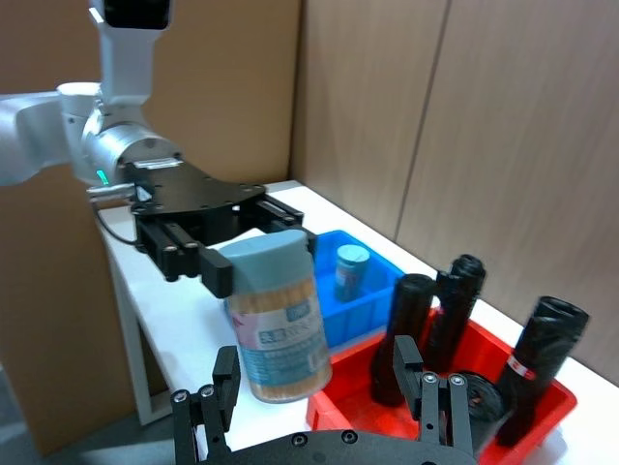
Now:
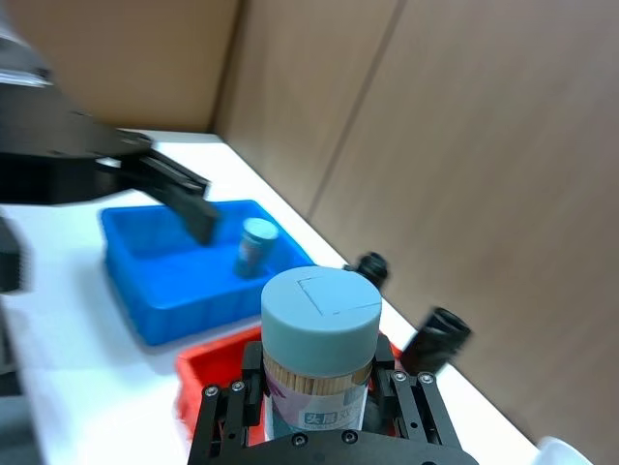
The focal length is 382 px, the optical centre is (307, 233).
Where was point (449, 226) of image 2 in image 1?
[541, 217]
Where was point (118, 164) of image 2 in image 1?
[239, 209]
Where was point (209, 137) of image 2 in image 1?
[289, 183]
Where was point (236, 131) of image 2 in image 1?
[312, 173]
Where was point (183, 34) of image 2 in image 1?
[254, 100]
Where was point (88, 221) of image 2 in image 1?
hidden
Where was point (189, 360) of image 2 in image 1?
hidden
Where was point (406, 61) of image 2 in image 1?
[461, 71]
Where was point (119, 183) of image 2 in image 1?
[243, 224]
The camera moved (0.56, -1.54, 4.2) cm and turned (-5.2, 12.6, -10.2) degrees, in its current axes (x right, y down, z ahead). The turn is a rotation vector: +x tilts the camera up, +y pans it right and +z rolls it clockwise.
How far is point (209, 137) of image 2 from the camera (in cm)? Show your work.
In image 1: (289, 183)
Lens distortion: small
Corrected for the turn = (289, 183) rotated by (5.2, -12.6, 10.2) degrees = (215, 135)
Shift in x = 215 − 209 = 6 px, too small to triangulate
Depth by eye ≈ 92.2 cm
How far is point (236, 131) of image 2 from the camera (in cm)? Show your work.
In image 1: (312, 173)
Lens distortion: small
Corrected for the turn = (312, 173) rotated by (5.2, -12.6, 10.2) degrees = (241, 130)
Shift in x = 241 − 236 = 5 px, too small to triangulate
Depth by eye ≈ 88.7 cm
